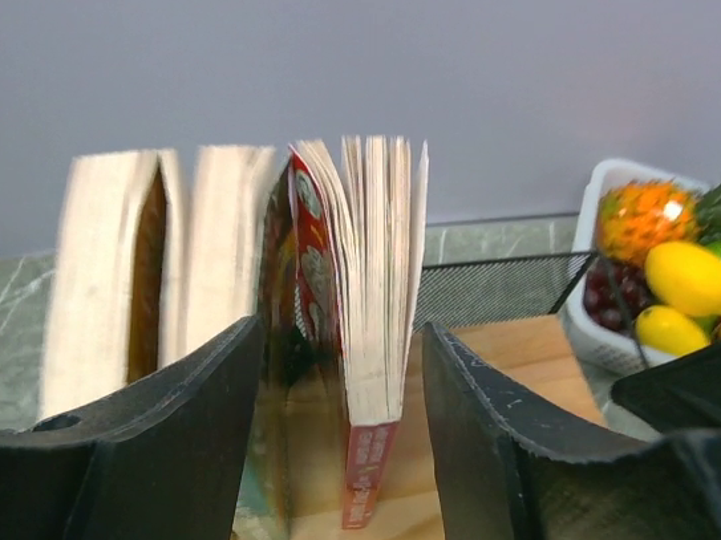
Of point (511,417) and point (39,113), the one nearer the lens is point (511,417).
Looking through the camera, point (506,526) is about 64 mm away.
Of point (254,8) and point (90,414), the one farther from the camera is point (254,8).
